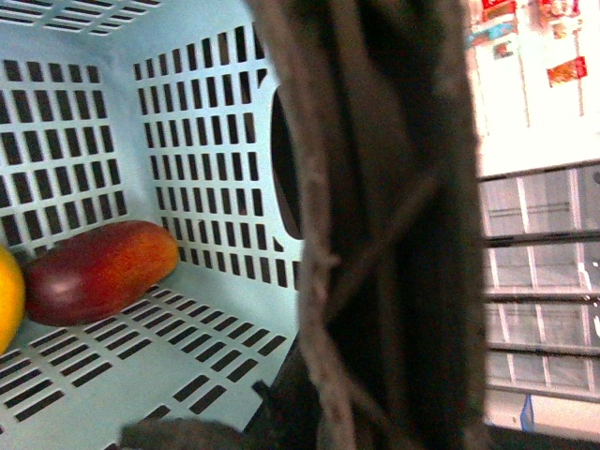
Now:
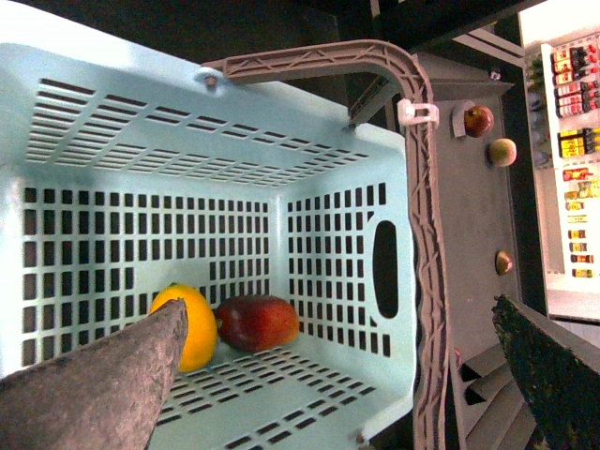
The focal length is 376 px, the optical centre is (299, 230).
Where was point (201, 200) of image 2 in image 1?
out of view
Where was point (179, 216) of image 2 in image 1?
out of view
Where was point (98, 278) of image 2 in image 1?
out of view
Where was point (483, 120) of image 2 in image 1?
out of view
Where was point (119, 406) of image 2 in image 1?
out of view
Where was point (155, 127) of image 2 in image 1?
out of view
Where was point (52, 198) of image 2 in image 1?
out of view
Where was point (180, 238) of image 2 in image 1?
out of view
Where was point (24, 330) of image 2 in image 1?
out of view
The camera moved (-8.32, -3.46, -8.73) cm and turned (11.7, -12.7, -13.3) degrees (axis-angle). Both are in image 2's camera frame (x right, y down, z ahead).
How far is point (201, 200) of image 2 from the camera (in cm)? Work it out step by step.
Match in image 1: out of view, so can't triangulate
Estimated depth ≈ 43.4 cm
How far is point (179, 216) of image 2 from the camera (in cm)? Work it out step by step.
Match in image 1: out of view, so can't triangulate
Estimated depth ≈ 41.5 cm
